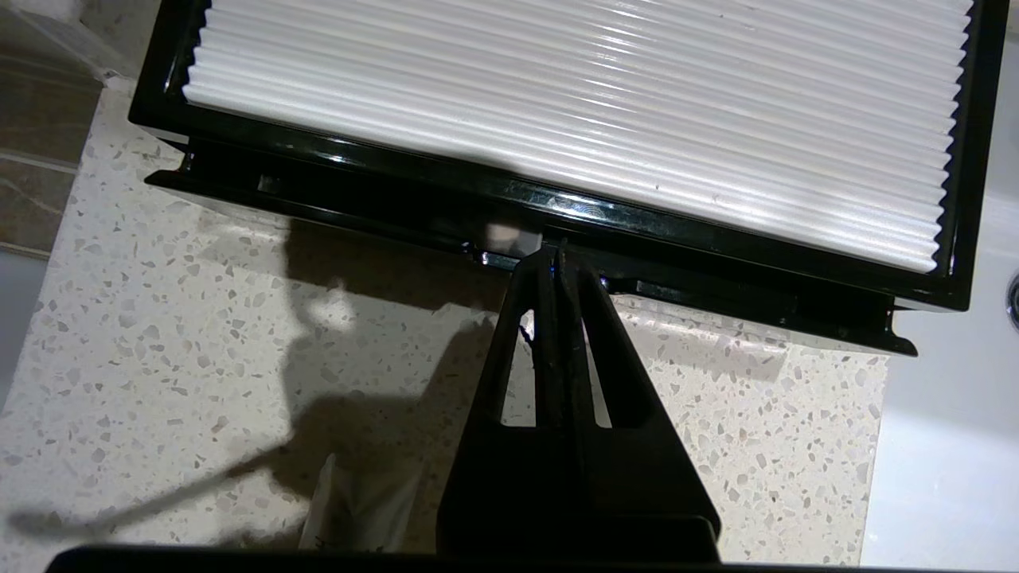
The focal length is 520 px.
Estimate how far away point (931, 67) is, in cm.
13.9
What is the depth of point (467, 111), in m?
0.127
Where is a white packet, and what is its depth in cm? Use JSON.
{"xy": [350, 510], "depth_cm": 17.3}
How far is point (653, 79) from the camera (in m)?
0.132
